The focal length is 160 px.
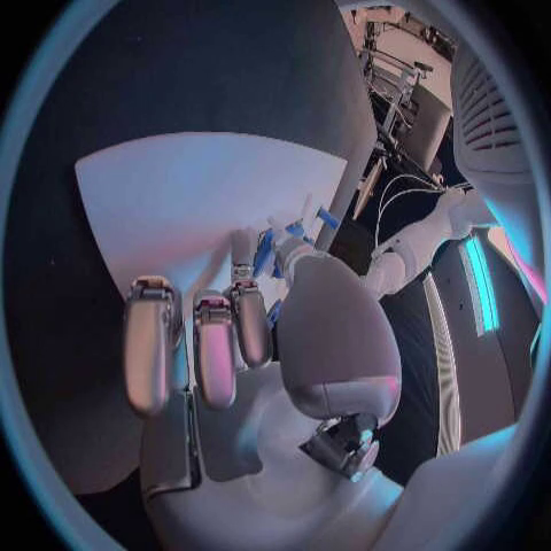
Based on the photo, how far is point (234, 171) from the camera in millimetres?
97

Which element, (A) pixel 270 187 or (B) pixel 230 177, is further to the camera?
(A) pixel 270 187

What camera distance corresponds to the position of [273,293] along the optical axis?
0.32 meters

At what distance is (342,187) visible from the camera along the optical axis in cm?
36.1

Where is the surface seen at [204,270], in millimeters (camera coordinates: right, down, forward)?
(-56, -3, 121)

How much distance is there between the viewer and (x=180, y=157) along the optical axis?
0.06 meters

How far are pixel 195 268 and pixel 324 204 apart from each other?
26.3cm

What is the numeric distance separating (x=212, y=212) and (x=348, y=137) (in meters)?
0.28

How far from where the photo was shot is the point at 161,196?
0.214 feet

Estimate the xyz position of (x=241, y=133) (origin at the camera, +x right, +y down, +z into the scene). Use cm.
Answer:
(-2.0, -7.4, 8.4)

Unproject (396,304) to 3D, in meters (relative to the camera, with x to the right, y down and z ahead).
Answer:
(1.501, 0.291, 1.506)

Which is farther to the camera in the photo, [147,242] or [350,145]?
[350,145]

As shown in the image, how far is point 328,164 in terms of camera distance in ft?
0.70

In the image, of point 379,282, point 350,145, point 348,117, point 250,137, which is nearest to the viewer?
point 250,137

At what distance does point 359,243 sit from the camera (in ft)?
6.62

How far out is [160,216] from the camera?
7.0 centimetres

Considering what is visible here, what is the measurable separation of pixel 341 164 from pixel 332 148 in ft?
0.28

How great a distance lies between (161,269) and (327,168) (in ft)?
0.81

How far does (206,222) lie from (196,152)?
3.9 centimetres

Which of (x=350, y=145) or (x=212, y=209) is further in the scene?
(x=350, y=145)

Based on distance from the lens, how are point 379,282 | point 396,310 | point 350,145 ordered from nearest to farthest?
1. point 350,145
2. point 379,282
3. point 396,310

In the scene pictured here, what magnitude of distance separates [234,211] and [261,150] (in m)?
0.04

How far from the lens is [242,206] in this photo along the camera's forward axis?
0.12 metres
